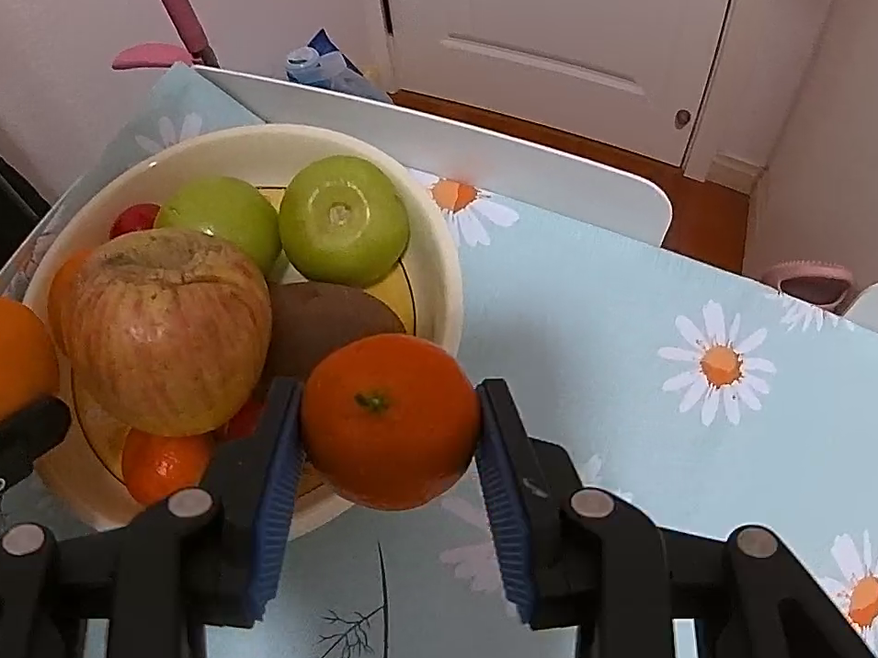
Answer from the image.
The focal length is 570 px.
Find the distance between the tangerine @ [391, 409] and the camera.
99 millimeters

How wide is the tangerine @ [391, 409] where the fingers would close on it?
34 millimeters

